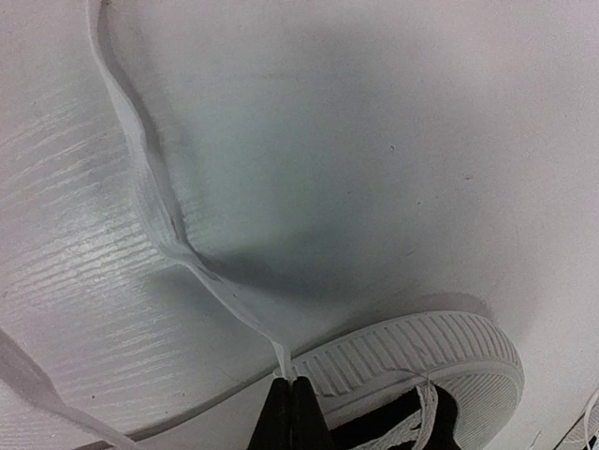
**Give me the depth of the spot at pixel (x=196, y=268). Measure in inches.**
4.2 inches

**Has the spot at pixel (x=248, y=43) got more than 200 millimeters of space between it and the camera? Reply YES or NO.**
NO

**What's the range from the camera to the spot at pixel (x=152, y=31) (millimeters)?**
87 millimeters

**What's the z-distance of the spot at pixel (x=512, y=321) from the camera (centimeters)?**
15.3 centimeters

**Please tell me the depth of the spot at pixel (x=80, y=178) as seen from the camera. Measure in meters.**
0.091 meters

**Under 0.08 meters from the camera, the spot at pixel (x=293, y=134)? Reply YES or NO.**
NO

